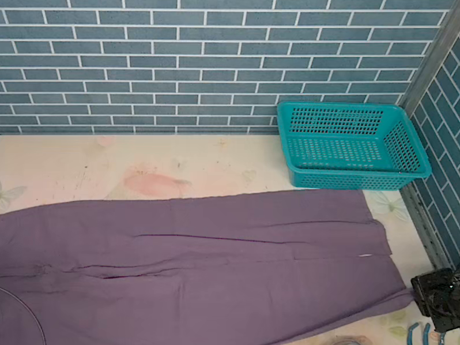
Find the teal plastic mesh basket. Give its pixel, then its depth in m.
(323, 145), 1.217 m
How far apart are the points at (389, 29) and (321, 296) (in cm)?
64.8
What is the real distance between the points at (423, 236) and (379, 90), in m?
0.40
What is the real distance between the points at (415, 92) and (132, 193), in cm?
79.7
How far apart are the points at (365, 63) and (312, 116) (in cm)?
19.1
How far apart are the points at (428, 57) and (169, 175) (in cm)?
71.8
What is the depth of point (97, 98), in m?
1.17
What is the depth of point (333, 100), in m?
1.18
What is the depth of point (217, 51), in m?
1.06
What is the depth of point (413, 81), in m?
1.13
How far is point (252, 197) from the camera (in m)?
1.09
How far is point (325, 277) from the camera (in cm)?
99.4
